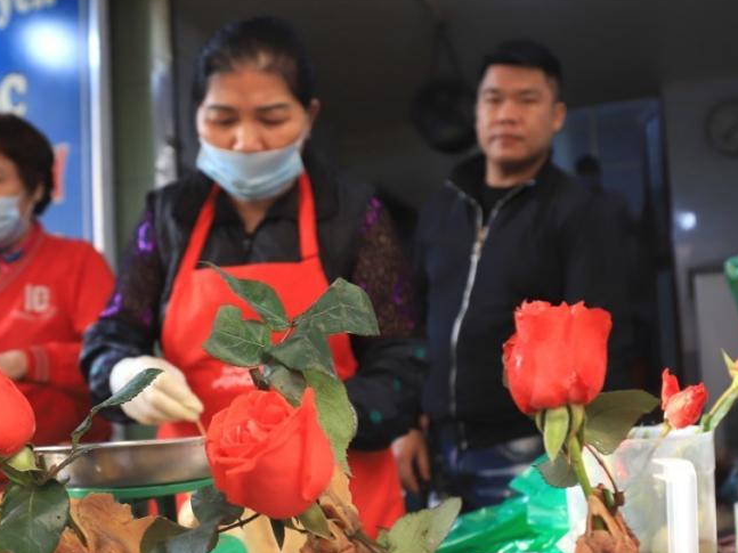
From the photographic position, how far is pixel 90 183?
12.5 ft

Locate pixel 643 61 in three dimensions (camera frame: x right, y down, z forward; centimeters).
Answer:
(187, -146, 649)

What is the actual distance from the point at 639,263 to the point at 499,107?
0.60 metres

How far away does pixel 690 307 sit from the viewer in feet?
23.7

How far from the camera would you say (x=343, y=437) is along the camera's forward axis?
0.70 meters

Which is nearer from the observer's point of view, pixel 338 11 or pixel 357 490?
pixel 357 490

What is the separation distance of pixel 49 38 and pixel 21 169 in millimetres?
1611

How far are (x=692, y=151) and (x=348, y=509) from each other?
7036mm

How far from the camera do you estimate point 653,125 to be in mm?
7543

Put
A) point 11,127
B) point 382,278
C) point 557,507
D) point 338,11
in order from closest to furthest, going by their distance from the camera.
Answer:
point 557,507, point 382,278, point 11,127, point 338,11

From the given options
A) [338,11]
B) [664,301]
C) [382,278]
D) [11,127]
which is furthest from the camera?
[664,301]

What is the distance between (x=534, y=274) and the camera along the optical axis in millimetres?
2537

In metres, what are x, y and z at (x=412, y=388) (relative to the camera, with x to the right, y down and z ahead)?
(0.08, 0.20, 1.64)

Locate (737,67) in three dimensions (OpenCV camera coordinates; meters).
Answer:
(2.61, -1.47, 6.78)

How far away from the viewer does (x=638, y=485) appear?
101 centimetres

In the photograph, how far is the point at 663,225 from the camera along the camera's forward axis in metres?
7.58

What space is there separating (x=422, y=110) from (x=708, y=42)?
196 centimetres

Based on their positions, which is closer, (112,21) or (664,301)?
(112,21)

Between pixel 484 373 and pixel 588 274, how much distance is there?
1.28ft

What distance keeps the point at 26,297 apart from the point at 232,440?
2173 mm

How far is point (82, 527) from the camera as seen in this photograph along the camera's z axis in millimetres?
847

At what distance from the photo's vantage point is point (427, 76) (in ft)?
20.8
